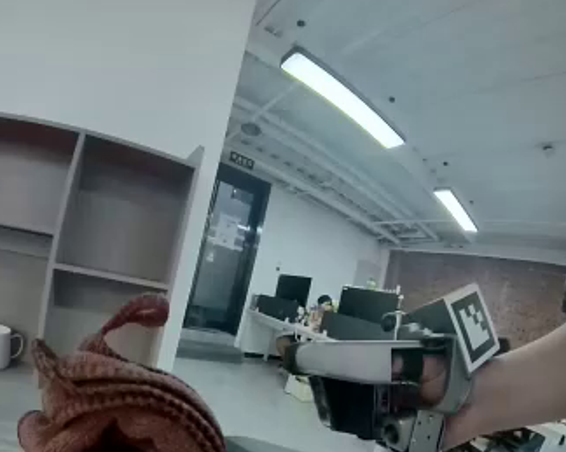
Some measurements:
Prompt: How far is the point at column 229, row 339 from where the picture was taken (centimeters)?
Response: 335.9

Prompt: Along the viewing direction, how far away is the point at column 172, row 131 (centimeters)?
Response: 70.3

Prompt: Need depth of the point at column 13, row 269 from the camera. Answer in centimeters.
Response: 39.5

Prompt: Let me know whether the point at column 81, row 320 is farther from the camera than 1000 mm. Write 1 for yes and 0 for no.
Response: 0

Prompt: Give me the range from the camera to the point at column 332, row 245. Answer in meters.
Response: 4.710

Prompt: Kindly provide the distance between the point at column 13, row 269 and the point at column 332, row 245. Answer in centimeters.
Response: 455.8

